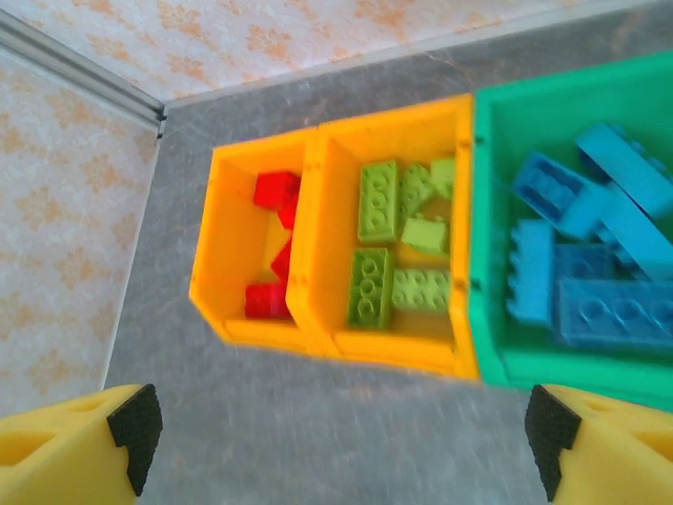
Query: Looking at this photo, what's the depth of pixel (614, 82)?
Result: It's about 22.0 centimeters away.
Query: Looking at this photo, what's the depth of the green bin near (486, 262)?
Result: It's about 23.2 centimeters away.
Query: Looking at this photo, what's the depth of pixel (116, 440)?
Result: It's about 7.7 centimeters away.
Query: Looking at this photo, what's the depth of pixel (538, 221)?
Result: It's about 26.3 centimeters away.
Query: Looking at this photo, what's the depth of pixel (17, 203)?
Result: It's about 51.5 centimeters away.
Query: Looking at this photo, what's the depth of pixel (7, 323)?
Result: It's about 51.2 centimeters away.
